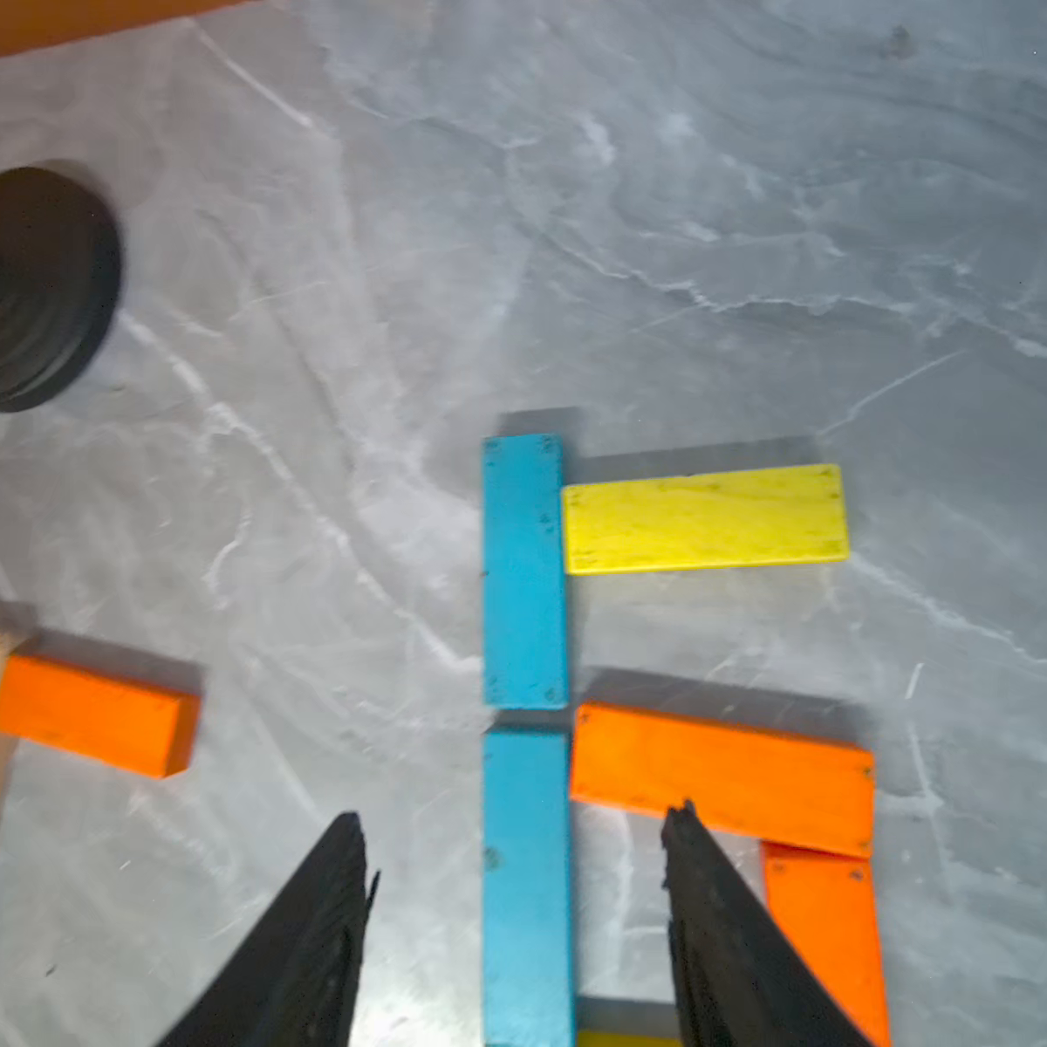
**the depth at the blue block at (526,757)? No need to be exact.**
Around 20 centimeters

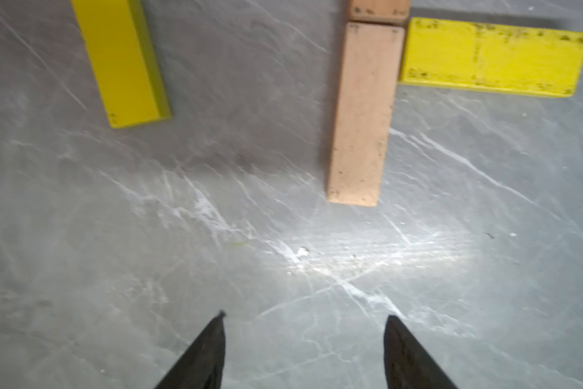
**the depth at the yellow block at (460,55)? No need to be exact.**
Around 13 centimeters

